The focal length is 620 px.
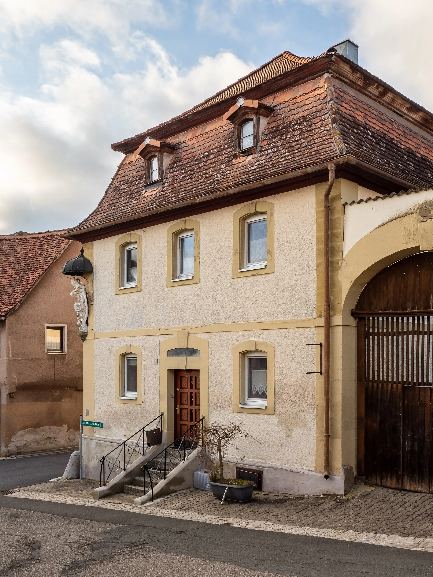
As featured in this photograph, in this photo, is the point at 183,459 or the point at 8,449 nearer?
the point at 183,459

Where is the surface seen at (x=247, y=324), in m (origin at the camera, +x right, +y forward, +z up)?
(0.67, 13.32, -0.78)

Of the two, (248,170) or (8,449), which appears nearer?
(248,170)

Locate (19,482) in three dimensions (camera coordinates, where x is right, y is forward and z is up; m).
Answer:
(-5.43, 17.02, -5.36)

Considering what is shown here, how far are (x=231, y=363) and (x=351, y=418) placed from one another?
10.1ft

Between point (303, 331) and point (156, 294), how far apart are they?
15.8 feet

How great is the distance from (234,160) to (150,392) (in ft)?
20.3

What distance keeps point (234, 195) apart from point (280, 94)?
8.94 feet

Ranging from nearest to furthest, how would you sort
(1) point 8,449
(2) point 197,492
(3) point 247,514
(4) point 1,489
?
(3) point 247,514
(2) point 197,492
(4) point 1,489
(1) point 8,449

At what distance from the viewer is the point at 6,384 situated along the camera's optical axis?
881 inches

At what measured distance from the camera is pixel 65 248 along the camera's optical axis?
2414 centimetres

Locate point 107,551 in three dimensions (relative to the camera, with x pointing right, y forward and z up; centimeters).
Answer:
(-162, 915, -391)

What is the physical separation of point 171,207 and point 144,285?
2.46 m

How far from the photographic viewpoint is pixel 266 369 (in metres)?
13.2

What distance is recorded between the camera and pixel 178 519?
440 inches

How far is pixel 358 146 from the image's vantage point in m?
12.4

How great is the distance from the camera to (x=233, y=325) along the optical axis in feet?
44.8

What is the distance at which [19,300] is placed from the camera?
22703mm

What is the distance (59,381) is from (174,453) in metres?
10.3

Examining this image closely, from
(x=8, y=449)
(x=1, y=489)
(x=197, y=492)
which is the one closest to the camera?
(x=197, y=492)

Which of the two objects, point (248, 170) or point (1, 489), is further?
point (1, 489)

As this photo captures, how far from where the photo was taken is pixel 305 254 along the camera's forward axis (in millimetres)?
12266

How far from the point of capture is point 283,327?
12578 millimetres
